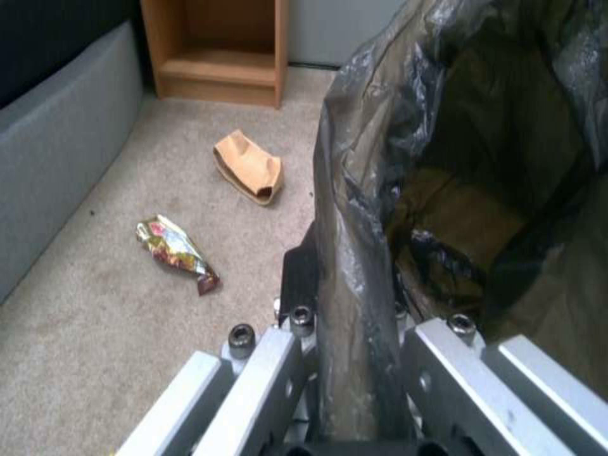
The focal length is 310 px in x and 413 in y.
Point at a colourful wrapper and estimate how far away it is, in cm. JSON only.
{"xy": [161, 236], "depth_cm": 59.8}
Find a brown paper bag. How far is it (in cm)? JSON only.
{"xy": [250, 168], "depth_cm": 73.1}
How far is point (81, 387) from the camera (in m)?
0.441
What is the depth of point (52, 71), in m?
0.597
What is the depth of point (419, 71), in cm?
11.8
